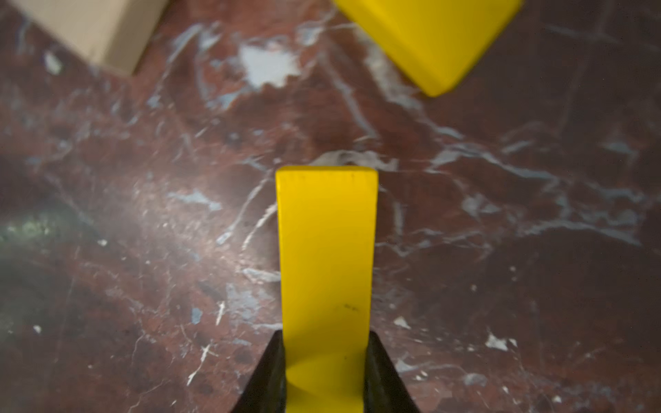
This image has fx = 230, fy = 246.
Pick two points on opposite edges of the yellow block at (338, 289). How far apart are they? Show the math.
Physical size ≈ 2.9 cm
Edges: (281, 289), (370, 289)
Size in pixels = 370 − 281 = 89 px
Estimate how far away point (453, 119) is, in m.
0.090
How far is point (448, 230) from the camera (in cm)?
10.1
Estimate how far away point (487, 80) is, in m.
0.086
